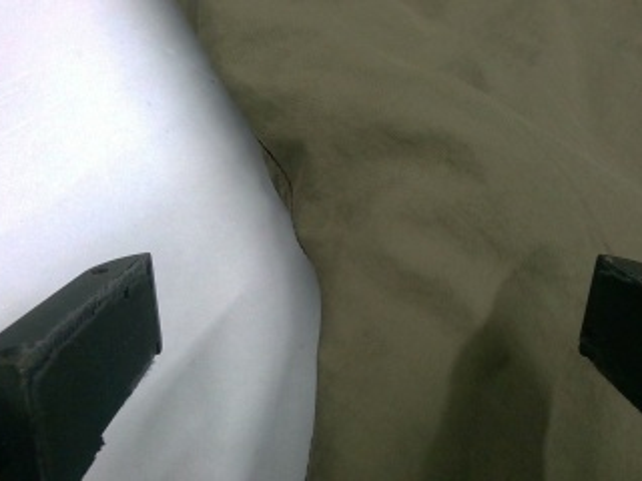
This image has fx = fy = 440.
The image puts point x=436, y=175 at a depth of 5.0 in.
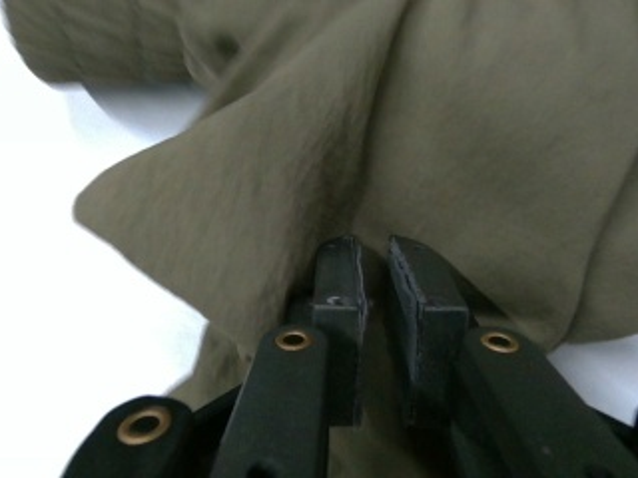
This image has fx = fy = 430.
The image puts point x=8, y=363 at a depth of 5.4 in.
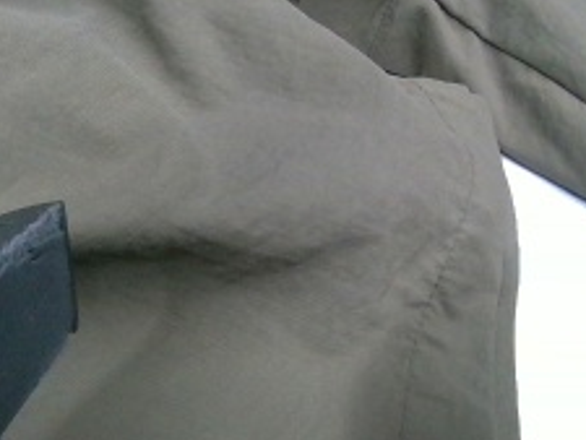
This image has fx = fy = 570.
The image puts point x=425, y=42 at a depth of 8.1 in.
